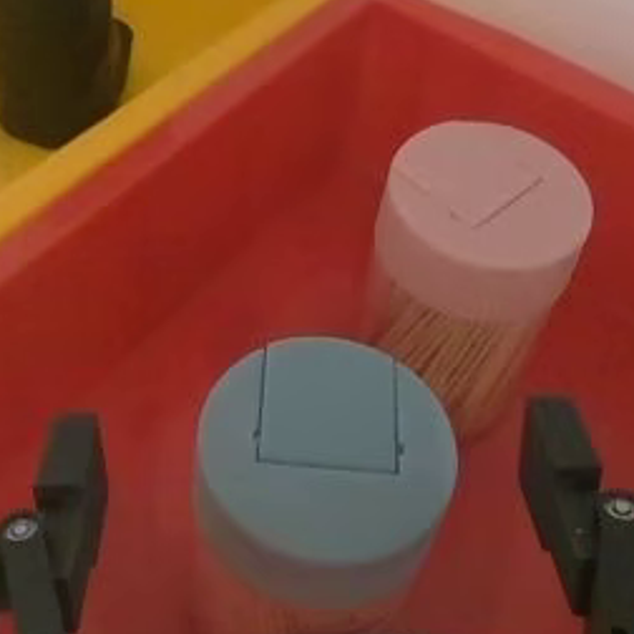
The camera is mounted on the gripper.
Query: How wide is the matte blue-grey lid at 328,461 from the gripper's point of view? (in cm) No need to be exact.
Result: Something like 5 cm.
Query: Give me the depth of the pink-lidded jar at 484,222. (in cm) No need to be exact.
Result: Maybe 22 cm.
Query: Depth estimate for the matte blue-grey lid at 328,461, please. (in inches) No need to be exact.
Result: I'd estimate 7 in.
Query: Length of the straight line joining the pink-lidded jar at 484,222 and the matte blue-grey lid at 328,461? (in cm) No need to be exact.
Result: Roughly 7 cm.
